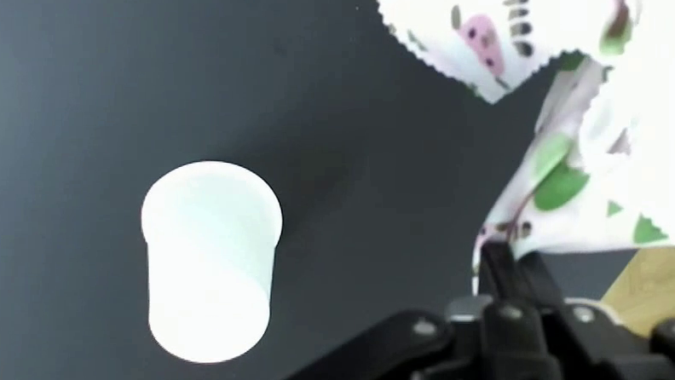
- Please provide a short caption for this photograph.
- A robotic gripper holds patterned fabric above a dark surface beside a white object.
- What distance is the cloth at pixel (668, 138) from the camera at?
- 12.9 centimeters
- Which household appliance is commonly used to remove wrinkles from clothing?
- An iron
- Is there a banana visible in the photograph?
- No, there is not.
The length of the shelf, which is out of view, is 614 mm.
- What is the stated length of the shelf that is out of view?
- 614 mm
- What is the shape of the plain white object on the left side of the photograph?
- It is roughly cylindrical, with a wider rounded rim at one end.
